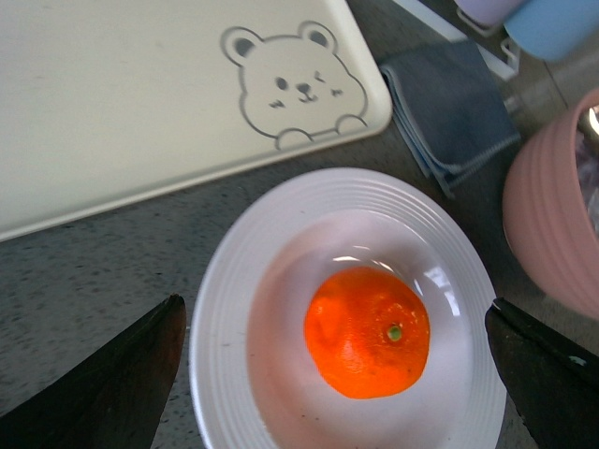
Give the 3D distance separating the plate at pixel (260, 395) and the orange at pixel (367, 327). Use millimetres. Return JSON. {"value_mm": 68}
I'd like to know the width of the orange. Use millimetres. Return JSON. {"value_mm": 70}
Give me the depth of the orange. Use millimetres. Return JSON. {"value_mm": 198}
Depth to the plate at pixel (260, 395), please. Use millimetres. Return JSON. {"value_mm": 199}
